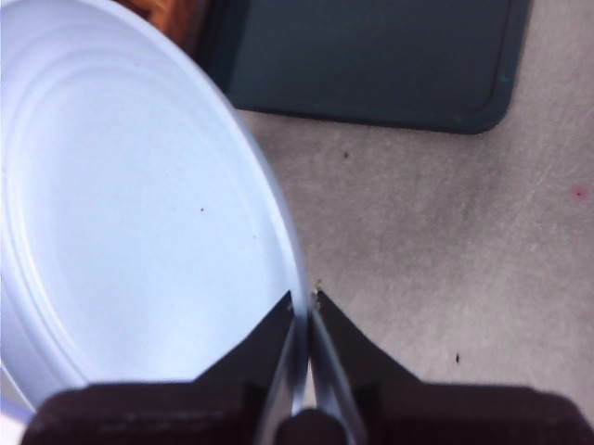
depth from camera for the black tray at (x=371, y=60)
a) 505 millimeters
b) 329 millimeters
b) 329 millimeters
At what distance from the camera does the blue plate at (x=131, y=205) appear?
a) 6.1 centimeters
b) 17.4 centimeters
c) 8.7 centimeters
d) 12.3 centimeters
b) 17.4 centimeters
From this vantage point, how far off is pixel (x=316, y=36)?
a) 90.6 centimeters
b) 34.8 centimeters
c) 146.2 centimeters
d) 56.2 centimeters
b) 34.8 centimeters
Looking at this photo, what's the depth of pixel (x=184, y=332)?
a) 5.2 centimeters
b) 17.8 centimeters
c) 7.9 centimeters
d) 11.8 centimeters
b) 17.8 centimeters
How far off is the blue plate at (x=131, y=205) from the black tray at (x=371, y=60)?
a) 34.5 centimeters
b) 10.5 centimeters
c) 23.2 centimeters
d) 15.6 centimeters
c) 23.2 centimeters
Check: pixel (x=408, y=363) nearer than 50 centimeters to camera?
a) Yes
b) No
a) Yes
